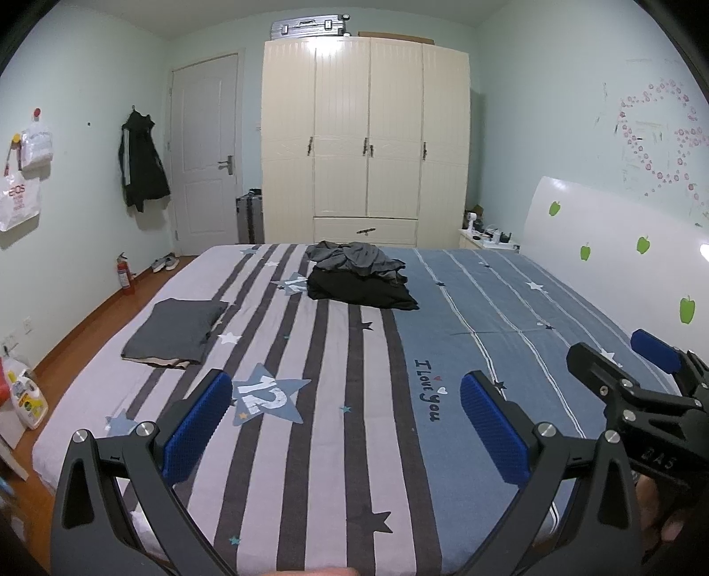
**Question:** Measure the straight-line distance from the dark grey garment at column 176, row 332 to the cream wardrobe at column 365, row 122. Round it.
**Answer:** 6 ft

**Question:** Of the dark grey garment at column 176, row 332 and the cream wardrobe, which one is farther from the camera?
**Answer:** the cream wardrobe

